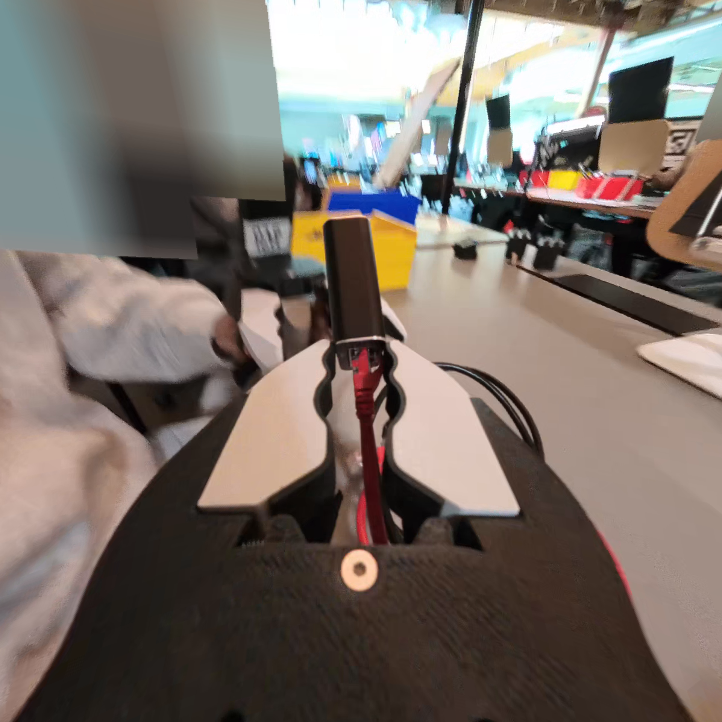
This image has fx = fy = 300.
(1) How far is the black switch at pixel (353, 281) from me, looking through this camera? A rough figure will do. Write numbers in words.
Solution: one hundred thirty-four millimetres
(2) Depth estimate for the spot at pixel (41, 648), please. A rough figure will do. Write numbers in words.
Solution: one hundred sixty-four millimetres
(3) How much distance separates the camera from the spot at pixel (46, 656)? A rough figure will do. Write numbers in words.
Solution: one hundred sixty-five millimetres
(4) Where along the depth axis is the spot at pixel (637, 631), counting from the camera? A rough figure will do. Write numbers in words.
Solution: forty-seven millimetres
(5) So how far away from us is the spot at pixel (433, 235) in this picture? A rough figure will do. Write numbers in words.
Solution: nine hundred fifty-one millimetres
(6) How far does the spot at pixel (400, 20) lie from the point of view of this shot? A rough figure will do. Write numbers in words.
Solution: four thousand seven hundred thirty-five millimetres
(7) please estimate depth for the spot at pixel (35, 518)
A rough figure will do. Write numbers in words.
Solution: one hundred eighty-one millimetres
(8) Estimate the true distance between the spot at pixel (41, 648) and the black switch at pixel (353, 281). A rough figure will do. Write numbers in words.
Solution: two hundred fifty-eight millimetres
